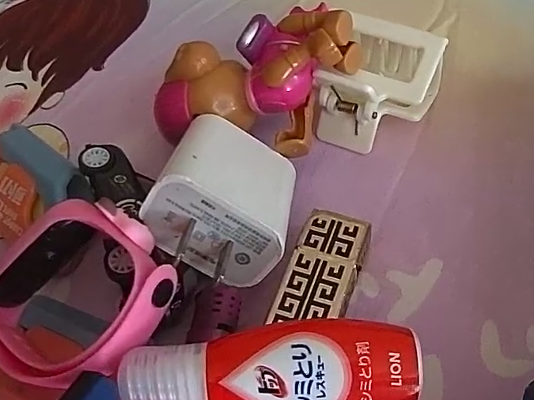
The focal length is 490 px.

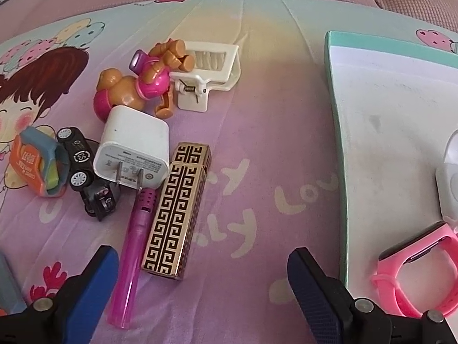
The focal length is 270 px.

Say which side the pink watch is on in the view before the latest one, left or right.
Left.
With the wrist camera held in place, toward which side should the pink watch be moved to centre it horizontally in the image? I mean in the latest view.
Left.
